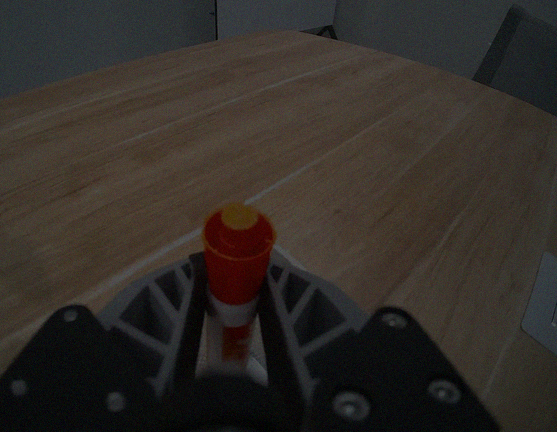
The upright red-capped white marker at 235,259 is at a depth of 8.8 cm.
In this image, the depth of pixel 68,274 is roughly 24.8 cm.
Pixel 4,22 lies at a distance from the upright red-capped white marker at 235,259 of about 189.0 cm.
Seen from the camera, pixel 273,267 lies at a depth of 10.6 cm.
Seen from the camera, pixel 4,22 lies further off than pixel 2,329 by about 87.7 cm.
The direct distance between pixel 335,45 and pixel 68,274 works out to 79.7 cm.
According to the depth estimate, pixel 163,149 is 38.5 cm from the camera.
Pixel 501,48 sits 78.2 cm from the camera.
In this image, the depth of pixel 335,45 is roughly 76.9 cm.
